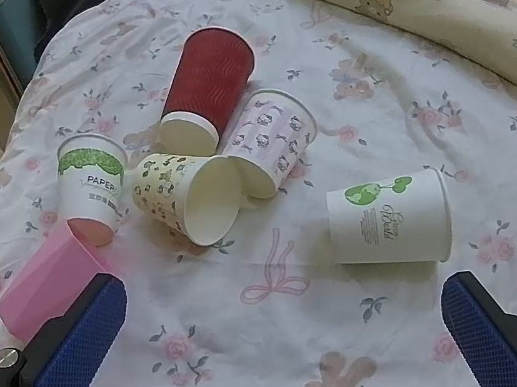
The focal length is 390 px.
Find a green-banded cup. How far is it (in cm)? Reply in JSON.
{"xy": [90, 185], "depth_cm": 30.0}
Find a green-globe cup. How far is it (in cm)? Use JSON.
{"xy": [386, 216], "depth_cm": 24.6}
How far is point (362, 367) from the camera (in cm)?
23.0
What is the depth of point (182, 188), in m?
0.27
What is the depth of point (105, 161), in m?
0.32
